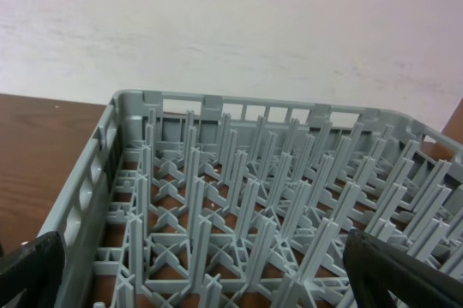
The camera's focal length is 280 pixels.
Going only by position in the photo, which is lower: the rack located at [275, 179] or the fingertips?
the fingertips

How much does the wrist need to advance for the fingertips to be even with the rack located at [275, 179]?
23.2 cm

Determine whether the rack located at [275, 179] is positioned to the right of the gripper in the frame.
yes

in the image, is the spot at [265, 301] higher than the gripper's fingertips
no

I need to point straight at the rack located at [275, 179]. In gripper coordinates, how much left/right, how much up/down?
8.9 cm right; 10.3 cm down

